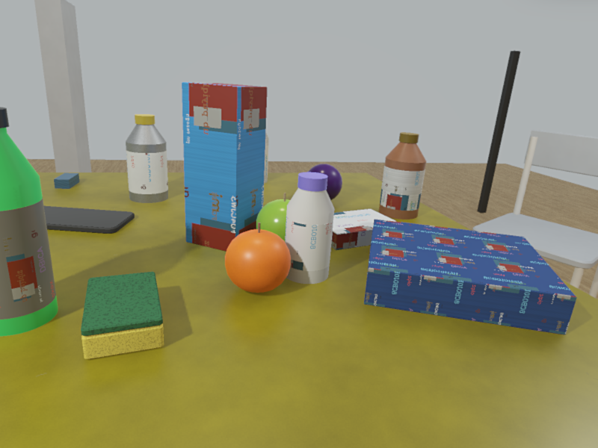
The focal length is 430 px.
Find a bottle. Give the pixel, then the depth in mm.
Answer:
(309, 229), 431 mm

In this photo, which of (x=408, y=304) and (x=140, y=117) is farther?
(x=140, y=117)

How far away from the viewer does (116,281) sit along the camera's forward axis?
1.231 feet

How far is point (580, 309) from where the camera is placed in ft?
1.427

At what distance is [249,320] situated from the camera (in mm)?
377

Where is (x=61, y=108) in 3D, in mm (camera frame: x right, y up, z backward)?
(-1061, 516, -1904)

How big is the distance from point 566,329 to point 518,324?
0.132ft

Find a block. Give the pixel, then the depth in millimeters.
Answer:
[66, 181], 728 millimeters

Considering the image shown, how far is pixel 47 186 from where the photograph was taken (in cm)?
74.0

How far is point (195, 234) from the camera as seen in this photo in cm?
53.0

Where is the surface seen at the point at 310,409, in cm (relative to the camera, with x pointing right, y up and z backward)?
(0.8, -12.3, -28.1)

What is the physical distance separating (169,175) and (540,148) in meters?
1.685

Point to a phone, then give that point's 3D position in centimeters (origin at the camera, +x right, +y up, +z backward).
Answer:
(86, 219), at (-28.5, 0.5, -57.0)

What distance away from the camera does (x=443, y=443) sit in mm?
261

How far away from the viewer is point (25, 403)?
10.65 inches

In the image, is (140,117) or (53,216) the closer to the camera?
(53,216)

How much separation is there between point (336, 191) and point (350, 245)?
0.633 feet

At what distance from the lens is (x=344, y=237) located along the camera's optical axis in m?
0.543

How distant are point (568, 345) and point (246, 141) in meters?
0.376
